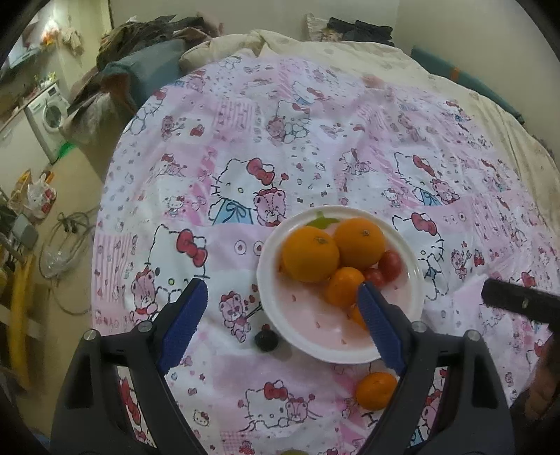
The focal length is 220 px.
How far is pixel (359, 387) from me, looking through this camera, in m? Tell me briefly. 0.159 m or so.
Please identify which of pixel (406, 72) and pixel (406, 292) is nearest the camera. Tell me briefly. Looks like pixel (406, 292).
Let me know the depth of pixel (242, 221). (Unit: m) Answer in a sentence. It's 0.264 m away.
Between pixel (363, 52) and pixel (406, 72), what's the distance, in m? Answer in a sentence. It's about 0.274 m.
